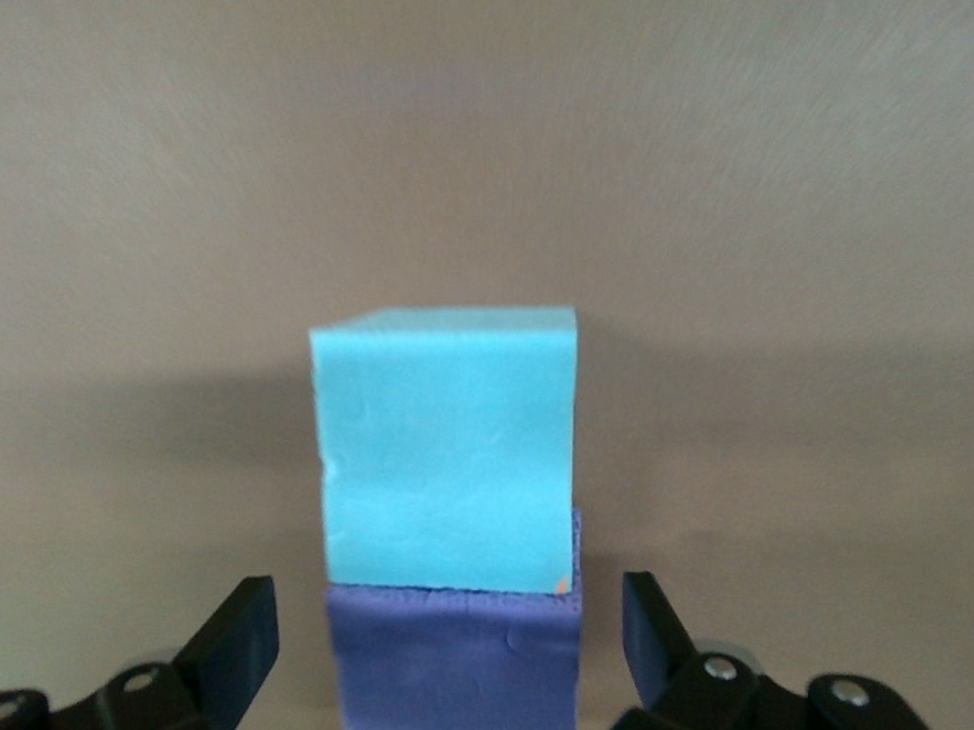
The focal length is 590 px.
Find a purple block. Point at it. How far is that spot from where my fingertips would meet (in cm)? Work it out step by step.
Where the fingertips would meet: at (452, 581), depth: about 16.4 cm
Purple block: at (431, 660), depth: about 13.8 cm
Forward = object depth - fingertip depth = 13.8 - 16.4 = -2.6 cm
Right of the fingertips: about -0.3 cm
Down from the fingertips: about 0.9 cm
Total distance = sqrt(forward^2 + right^2 + down^2) = sqrt((-2.6)^2 + (-0.3)^2 + 0.9^2) = 2.8 cm
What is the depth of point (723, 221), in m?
0.17
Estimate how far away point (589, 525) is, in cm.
19.1
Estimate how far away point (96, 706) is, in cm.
9.8
